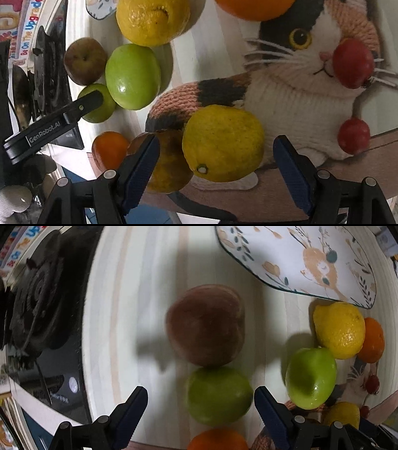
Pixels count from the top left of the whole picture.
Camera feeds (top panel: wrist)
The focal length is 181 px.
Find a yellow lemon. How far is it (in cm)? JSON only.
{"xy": [222, 142], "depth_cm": 10.0}
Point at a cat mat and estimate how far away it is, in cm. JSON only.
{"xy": [303, 78], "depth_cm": 12.2}
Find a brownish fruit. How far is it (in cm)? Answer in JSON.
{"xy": [168, 165], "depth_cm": 13.1}
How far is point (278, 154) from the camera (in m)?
0.10
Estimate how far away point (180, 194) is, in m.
0.19
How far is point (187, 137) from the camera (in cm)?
11.2
